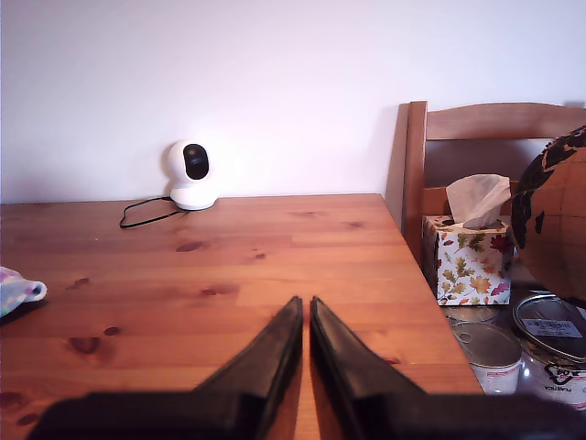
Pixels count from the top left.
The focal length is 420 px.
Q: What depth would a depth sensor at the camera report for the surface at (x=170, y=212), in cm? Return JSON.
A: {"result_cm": 77}
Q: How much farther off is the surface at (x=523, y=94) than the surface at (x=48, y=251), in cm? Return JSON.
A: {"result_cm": 13}
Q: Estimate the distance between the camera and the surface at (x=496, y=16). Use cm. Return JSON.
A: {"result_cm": 70}
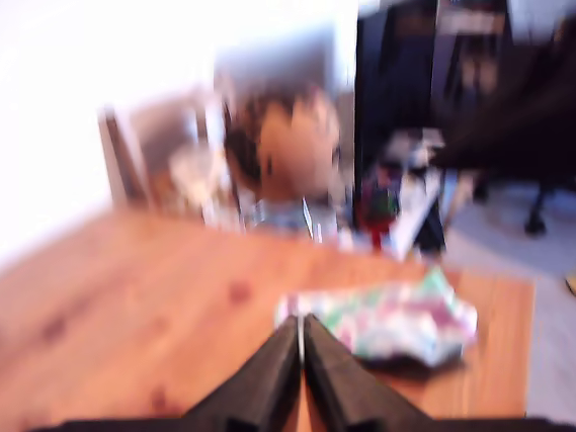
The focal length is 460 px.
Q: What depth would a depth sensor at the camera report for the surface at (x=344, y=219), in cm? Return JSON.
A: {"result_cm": 138}
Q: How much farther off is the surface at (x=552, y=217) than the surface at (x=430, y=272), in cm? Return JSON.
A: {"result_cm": 158}
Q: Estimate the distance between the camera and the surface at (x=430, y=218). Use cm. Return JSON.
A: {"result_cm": 169}
